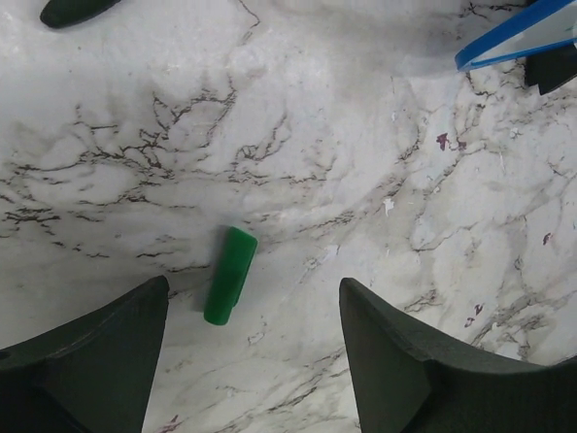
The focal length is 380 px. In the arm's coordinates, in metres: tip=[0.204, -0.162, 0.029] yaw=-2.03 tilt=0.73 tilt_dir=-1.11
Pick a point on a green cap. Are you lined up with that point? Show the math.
Green cap: pixel (231, 275)
Spot straight below the gripper: (241, 276)
Gap right in the picture ~ -0.004 m
Gap up in the picture ~ 0.001 m
Picture right, in the arm's axes = (cos(yaw), sin(yaw)) = (cos(-2.03), sin(-2.03)) = (-0.443, -0.896)
Picture up, in the arm's axes = (-sin(yaw), cos(yaw)) = (0.896, -0.443)
Move = gap right * picture right + gap up * picture up = -0.004 * (-0.443, -0.896) + 0.001 * (0.896, -0.443) = (0.003, 0.003) m
New position = tip + move = (0.204, -0.162) + (0.003, 0.003) = (0.207, -0.159) m
Length of the move = sqrt(0.003**2 + 0.003**2) = 0.004 m
Lined up (within 0.02 m)? 0.004 < 0.02, so yes
